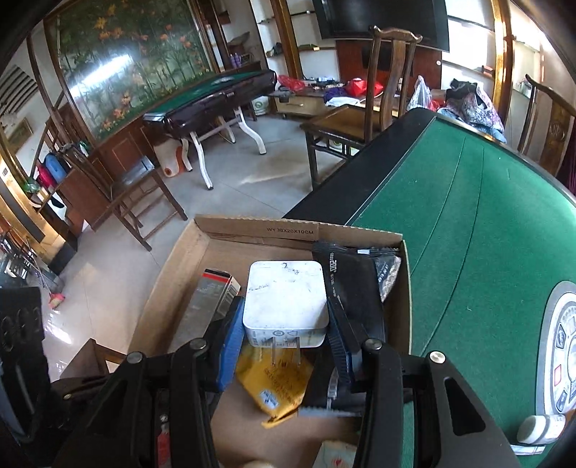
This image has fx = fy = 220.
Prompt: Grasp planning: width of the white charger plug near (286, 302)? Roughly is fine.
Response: roughly 41 millimetres

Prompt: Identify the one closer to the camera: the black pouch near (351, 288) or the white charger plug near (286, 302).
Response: the white charger plug

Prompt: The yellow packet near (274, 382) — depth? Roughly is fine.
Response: roughly 124 millimetres

